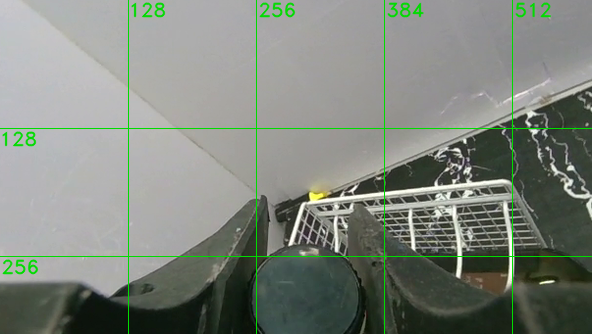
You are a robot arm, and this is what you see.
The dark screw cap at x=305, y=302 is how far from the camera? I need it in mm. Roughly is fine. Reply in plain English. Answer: In this image, the depth of the dark screw cap at x=305, y=302 is roughly 97mm.
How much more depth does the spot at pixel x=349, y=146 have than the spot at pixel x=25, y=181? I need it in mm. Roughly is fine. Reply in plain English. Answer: Seen from the camera, the spot at pixel x=349, y=146 lies further off than the spot at pixel x=25, y=181 by about 217mm.
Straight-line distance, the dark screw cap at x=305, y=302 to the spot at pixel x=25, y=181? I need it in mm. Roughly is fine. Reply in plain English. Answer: The distance from the dark screw cap at x=305, y=302 to the spot at pixel x=25, y=181 is 393mm.
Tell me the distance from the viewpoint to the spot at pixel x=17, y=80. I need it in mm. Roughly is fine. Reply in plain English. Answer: The depth at the spot at pixel x=17, y=80 is 430mm.
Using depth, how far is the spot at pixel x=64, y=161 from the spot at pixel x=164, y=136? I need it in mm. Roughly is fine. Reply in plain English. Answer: The real-world distance between the spot at pixel x=64, y=161 and the spot at pixel x=164, y=136 is approximately 151mm.
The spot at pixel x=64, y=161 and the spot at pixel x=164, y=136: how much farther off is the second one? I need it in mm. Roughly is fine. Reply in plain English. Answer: Measured from the camera, the spot at pixel x=164, y=136 sits behind the spot at pixel x=64, y=161 by 134mm.
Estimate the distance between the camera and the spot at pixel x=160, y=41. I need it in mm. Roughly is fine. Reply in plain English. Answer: The distance between the lens and the spot at pixel x=160, y=41 is 511mm.
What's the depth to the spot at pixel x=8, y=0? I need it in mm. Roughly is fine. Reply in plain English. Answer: The distance from the camera to the spot at pixel x=8, y=0 comes out to 457mm.
